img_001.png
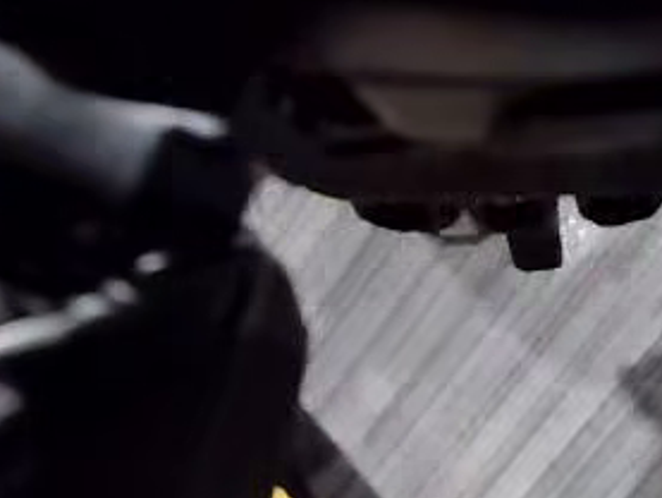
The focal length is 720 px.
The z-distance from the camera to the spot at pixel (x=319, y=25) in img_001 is 5.3 cm.
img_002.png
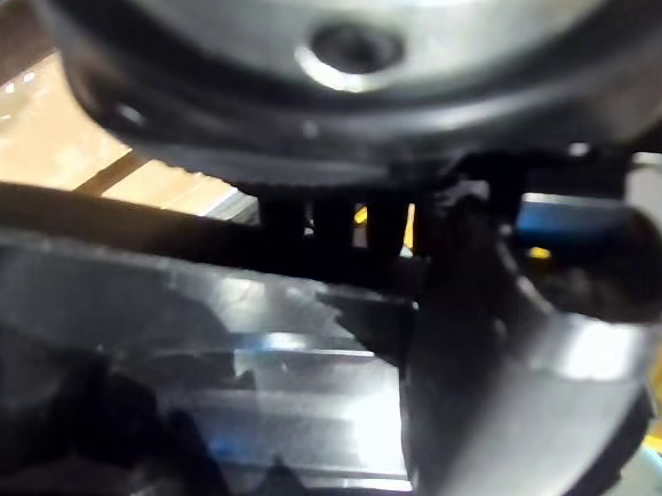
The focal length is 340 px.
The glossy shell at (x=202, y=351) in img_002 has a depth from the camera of 9.0 cm.
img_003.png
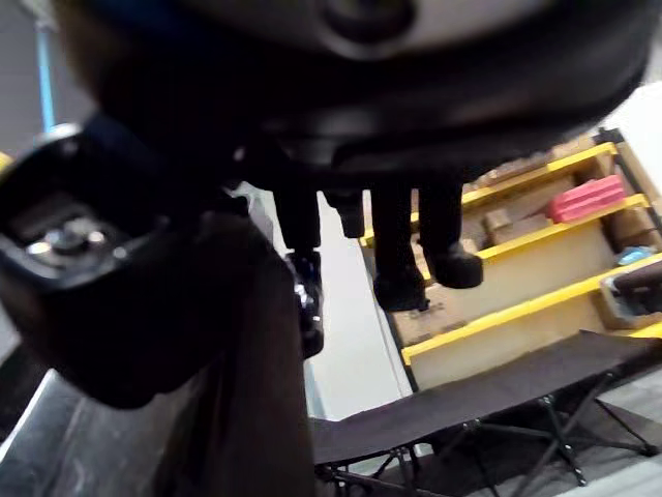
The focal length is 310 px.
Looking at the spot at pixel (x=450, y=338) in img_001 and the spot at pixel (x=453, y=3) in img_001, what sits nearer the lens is the spot at pixel (x=453, y=3) in img_001.
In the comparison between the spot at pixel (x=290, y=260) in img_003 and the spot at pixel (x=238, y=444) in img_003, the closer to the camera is the spot at pixel (x=238, y=444) in img_003.
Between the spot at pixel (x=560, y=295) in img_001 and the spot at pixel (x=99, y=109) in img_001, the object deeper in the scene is the spot at pixel (x=560, y=295) in img_001.
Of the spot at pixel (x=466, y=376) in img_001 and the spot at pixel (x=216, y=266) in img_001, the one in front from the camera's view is the spot at pixel (x=216, y=266) in img_001.
